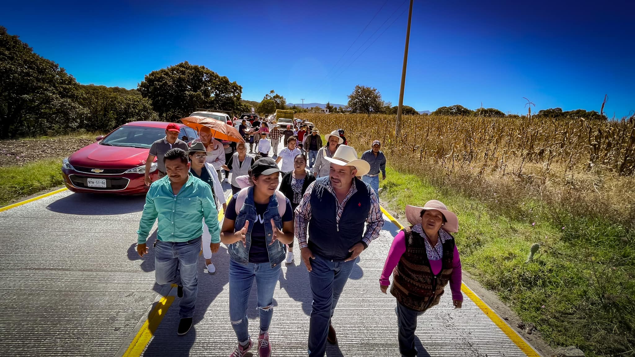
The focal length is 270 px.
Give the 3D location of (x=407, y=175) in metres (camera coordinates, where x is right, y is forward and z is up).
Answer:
(3.13, 9.45, 0.09)

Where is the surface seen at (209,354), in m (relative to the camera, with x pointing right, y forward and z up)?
(-1.00, 2.52, -1.63)

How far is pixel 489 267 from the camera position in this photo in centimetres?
422

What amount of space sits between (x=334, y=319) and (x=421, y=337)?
95 centimetres

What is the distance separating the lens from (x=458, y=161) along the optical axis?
939cm

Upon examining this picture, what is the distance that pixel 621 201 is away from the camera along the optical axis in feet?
17.3

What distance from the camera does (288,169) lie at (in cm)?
617

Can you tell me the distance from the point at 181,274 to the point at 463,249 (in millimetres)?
4492

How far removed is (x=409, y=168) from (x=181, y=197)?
893 cm

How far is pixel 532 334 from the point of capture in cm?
304

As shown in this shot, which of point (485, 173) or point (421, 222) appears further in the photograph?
point (485, 173)

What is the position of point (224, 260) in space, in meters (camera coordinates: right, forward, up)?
(-1.46, 4.27, -1.28)

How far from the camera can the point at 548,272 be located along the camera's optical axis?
12.8 ft

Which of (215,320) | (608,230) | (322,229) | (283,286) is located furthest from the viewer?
(608,230)

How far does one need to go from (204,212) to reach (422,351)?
103 inches

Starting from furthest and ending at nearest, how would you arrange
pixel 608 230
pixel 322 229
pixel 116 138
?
pixel 116 138 → pixel 608 230 → pixel 322 229

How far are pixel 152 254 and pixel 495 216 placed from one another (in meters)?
6.51

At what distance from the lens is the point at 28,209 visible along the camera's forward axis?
5.55m

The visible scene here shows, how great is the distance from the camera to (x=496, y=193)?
666 centimetres

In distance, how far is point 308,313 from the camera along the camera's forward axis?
10.4 ft

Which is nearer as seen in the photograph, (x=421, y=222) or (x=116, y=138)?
(x=421, y=222)

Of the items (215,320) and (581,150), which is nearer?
(215,320)

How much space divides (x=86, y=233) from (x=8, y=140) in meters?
16.4
